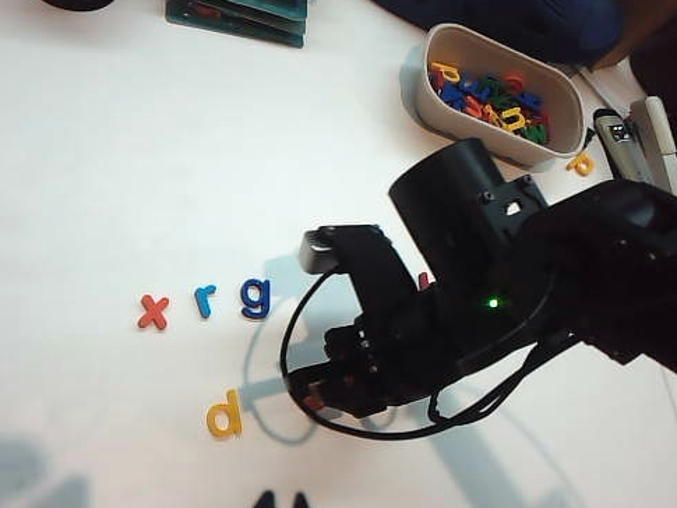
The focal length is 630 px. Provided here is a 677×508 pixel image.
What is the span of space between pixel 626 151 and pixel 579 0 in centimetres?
17.4

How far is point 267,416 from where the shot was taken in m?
0.467

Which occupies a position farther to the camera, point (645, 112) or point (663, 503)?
point (645, 112)

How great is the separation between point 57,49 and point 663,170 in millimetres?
601

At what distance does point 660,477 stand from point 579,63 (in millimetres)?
433

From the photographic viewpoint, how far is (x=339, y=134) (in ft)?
1.960

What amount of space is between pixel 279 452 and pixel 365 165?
273 mm

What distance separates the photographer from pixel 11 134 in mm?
482

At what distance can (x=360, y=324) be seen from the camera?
404 millimetres

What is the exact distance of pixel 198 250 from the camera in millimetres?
500

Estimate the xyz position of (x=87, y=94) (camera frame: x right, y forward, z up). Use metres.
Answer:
(-0.203, 0.518, 0.129)

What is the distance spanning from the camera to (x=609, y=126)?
0.730m

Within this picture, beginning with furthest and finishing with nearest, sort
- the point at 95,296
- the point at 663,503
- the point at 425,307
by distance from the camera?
the point at 663,503 > the point at 95,296 > the point at 425,307

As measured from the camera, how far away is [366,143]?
605mm

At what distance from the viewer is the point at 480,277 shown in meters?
0.324

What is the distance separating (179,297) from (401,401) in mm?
187

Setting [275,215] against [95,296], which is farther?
[275,215]

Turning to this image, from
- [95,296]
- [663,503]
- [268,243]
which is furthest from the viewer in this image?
[663,503]

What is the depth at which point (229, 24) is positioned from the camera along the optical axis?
59.8cm

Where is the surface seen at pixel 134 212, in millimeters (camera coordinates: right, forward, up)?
(-158, 493, 32)

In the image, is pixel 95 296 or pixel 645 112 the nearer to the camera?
pixel 95 296

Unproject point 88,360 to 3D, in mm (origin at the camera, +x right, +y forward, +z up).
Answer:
(-172, 439, -74)

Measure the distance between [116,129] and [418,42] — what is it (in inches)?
13.36
